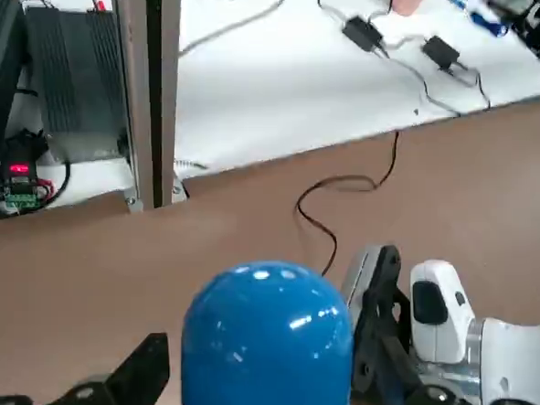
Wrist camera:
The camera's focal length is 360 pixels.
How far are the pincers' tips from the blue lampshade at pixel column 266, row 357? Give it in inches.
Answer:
1.8in.
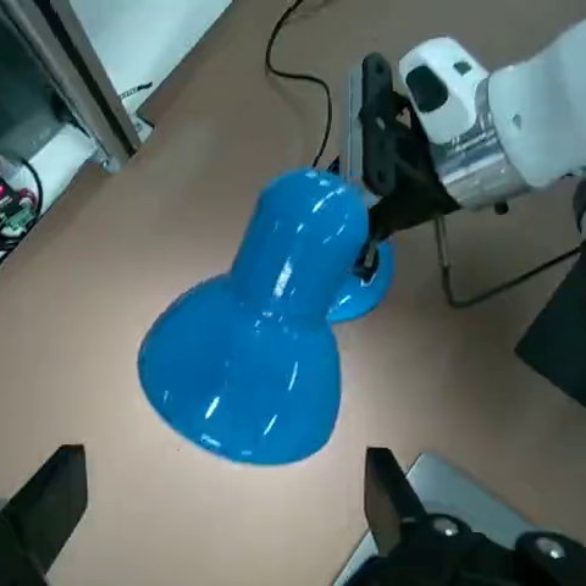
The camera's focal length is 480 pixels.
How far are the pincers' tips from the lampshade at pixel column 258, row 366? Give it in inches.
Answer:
2.9in.
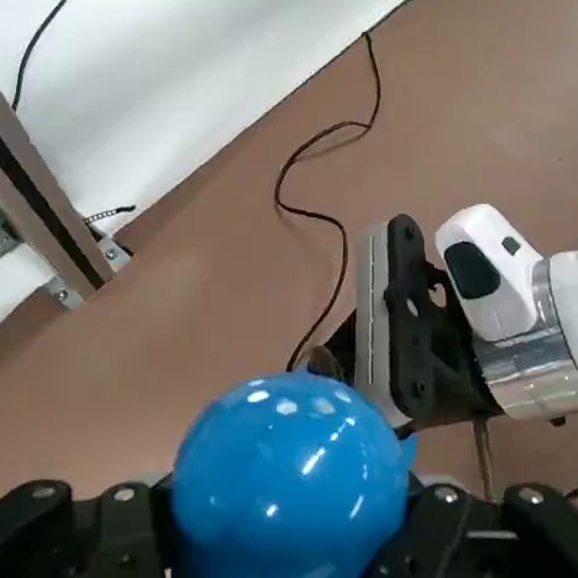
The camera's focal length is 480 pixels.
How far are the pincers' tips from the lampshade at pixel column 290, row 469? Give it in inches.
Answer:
2.3in.
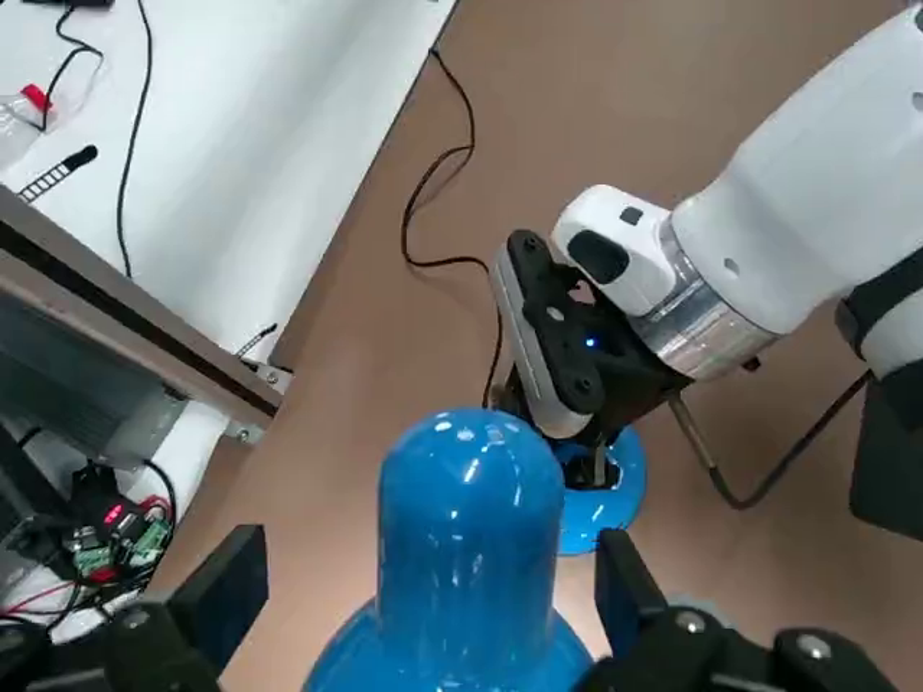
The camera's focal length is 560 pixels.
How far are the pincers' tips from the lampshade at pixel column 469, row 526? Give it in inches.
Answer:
0.9in.
